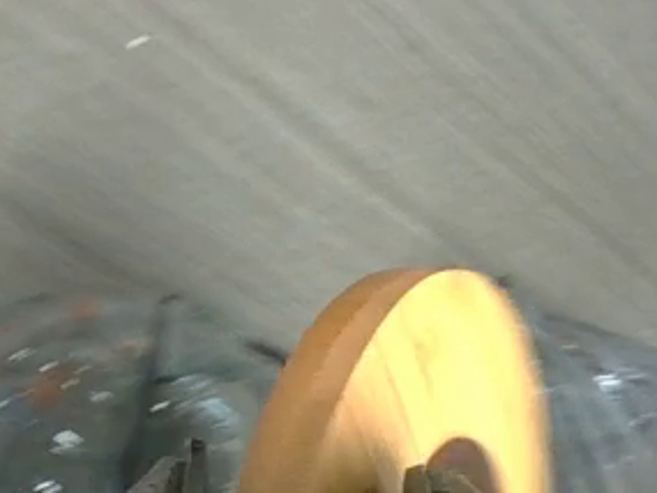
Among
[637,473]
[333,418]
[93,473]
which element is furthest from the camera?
[637,473]

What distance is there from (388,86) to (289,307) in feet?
0.263

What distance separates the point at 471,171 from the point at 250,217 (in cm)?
9.2

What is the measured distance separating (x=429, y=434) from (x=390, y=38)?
0.193 metres

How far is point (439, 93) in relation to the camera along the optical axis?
338mm

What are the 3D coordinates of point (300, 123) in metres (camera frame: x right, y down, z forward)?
(-0.008, -0.036, 0.303)

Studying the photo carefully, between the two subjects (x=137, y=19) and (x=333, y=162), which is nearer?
(x=137, y=19)

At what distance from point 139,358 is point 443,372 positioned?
10.3cm

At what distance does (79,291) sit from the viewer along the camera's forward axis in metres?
0.257

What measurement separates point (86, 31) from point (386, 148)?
10.3 centimetres

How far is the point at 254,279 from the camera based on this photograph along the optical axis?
290 mm

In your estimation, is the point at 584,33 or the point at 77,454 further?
the point at 584,33

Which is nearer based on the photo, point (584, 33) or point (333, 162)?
point (333, 162)

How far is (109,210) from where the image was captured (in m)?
0.263

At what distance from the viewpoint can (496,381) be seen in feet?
0.597

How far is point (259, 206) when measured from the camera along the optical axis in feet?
0.958

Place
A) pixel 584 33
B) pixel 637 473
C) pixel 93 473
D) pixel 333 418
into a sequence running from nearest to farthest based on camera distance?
pixel 333 418 → pixel 93 473 → pixel 637 473 → pixel 584 33

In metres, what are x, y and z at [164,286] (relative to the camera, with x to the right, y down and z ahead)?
(-0.044, 0.011, 0.271)

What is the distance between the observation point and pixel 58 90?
0.257 meters

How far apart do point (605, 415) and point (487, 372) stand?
13.5cm

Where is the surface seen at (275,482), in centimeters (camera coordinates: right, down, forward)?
(-0.7, 3.1, 12.8)

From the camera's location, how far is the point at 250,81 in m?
0.292

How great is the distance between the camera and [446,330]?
0.541 ft
